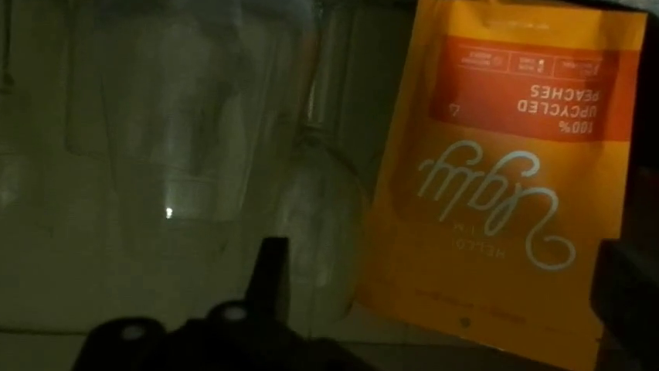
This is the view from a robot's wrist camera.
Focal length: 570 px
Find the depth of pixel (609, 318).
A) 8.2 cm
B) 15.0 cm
B)
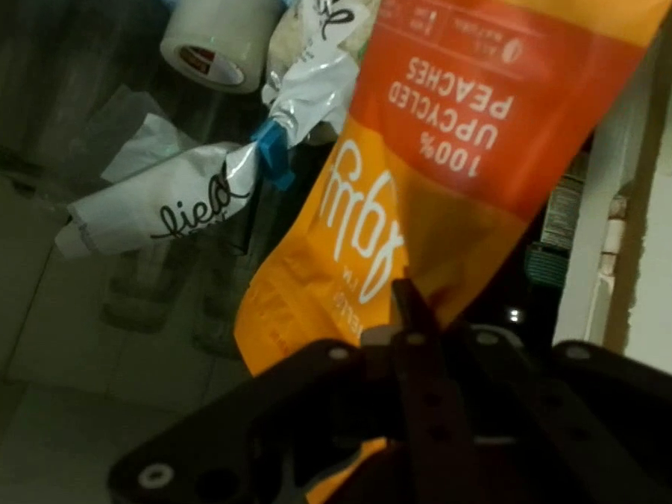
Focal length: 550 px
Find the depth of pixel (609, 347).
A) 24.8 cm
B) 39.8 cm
A)
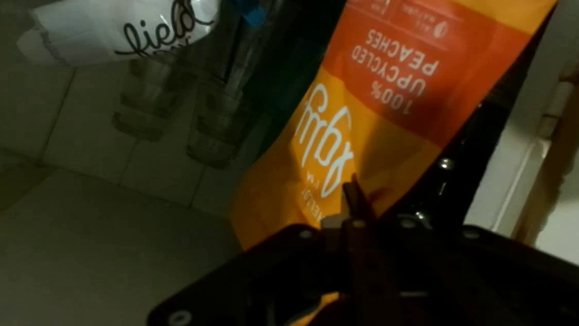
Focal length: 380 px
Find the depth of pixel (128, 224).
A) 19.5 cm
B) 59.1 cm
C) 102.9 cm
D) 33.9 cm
D)
